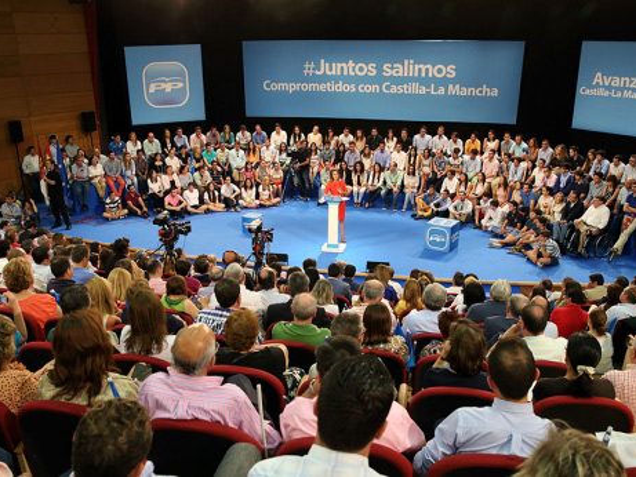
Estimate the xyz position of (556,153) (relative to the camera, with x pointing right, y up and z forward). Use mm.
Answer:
(4791, 1705, 11801)

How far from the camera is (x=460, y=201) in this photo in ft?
37.6

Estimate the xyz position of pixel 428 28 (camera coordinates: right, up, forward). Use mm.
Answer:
(2612, 4989, 13843)

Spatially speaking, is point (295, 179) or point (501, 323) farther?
point (295, 179)

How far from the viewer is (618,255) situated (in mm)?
9608

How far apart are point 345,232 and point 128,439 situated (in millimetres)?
9570

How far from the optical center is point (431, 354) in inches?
146

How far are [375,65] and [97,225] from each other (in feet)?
24.9

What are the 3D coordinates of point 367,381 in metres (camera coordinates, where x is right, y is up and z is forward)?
(0.14, -0.40, 1.62)

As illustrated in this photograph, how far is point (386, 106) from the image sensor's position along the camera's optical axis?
47.4 feet

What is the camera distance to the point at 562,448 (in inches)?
55.4

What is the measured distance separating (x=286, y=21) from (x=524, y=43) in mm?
5799

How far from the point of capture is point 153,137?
527 inches

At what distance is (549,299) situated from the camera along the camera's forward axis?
644cm

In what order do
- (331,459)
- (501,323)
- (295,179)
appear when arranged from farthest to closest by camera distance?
(295,179) → (501,323) → (331,459)

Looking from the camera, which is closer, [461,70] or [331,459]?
[331,459]

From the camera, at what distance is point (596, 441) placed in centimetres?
145

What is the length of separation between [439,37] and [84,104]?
27.7 feet

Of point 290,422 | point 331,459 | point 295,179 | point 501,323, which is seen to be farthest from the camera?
point 295,179

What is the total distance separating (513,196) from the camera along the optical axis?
35.7 feet

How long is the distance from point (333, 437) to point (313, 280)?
479 cm

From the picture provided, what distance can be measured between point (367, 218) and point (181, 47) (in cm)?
669

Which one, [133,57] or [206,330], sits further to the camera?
[133,57]
